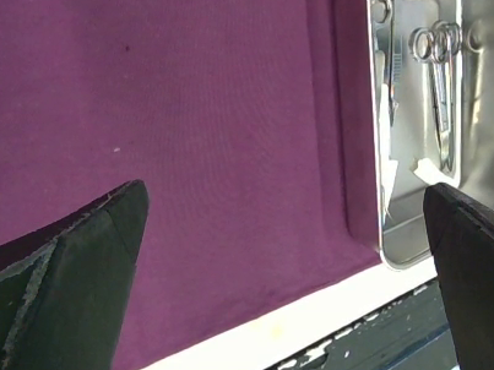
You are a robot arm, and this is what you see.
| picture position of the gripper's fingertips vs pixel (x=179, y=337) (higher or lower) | higher |
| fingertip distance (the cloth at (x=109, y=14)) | 17.1cm |
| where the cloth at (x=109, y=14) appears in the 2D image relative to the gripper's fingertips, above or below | above |
